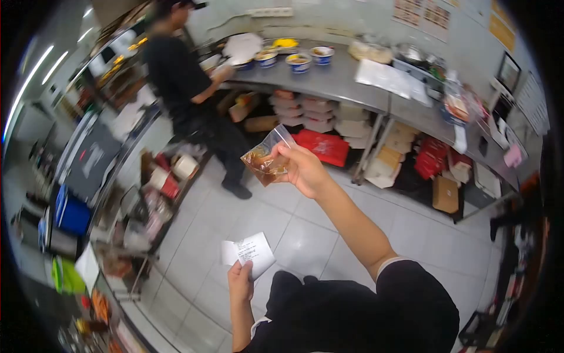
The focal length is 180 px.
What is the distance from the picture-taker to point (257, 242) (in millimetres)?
387

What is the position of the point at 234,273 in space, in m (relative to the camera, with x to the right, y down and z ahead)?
(-0.103, 0.220, 0.356)

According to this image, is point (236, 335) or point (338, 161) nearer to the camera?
point (236, 335)

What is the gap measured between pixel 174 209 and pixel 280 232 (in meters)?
0.989

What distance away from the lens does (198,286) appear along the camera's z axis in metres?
1.182

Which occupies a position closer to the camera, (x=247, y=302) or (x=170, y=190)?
(x=247, y=302)

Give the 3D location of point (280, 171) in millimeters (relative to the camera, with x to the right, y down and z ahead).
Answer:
(1, -9, 320)

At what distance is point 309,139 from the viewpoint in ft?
4.918

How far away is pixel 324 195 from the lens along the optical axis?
298 millimetres

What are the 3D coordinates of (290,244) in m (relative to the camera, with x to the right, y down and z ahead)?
(0.080, 0.521, 1.309)

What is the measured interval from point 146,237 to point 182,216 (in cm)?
41.4

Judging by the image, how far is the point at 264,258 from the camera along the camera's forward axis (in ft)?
1.237

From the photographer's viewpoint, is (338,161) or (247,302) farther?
(338,161)

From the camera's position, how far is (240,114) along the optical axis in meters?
1.699

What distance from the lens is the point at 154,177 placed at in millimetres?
1369

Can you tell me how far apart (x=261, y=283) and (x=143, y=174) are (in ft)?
4.806

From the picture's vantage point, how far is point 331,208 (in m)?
0.305

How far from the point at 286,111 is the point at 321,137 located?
1.263 feet

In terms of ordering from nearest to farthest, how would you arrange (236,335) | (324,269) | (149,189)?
(236,335) < (324,269) < (149,189)

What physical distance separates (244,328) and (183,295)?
131.9 cm

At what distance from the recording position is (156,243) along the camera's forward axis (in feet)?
4.177

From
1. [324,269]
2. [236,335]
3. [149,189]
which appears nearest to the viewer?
[236,335]

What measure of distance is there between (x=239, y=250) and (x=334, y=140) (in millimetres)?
1300
